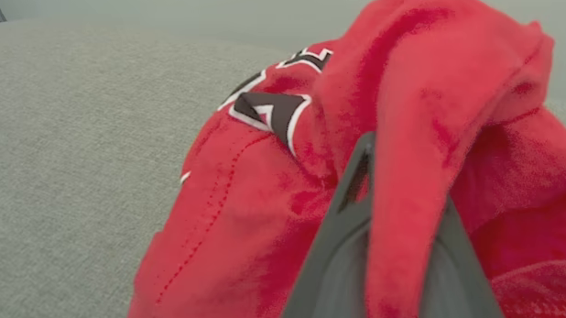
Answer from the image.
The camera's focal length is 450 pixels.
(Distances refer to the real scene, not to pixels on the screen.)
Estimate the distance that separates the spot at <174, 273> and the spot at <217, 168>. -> 3.5 centimeters
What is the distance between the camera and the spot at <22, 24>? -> 54.6 centimeters
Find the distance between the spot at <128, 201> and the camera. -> 27.4 centimeters
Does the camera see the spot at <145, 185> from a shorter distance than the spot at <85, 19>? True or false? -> true
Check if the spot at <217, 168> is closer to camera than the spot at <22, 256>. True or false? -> true
